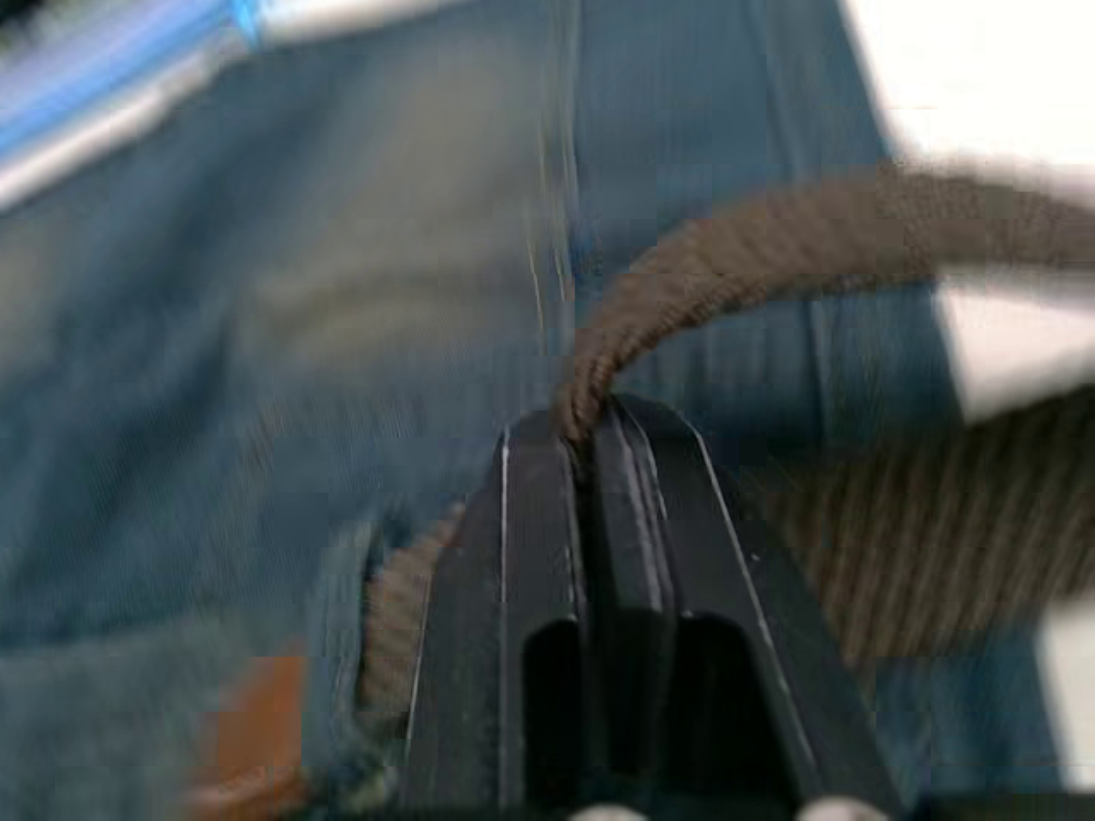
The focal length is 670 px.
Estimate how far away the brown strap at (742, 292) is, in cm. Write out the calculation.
True size ≈ 5.4 cm
Opposite edges: (576, 347), (1046, 193)
Size in pixels = √((1046 - 576)² + (347 - 193)²) = 495 px
Depth = focal length × true size / size in pixels = 670 × 5.4 / 495 = 7.3 cm
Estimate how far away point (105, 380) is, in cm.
23.0
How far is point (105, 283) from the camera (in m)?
0.272
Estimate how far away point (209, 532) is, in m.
0.174
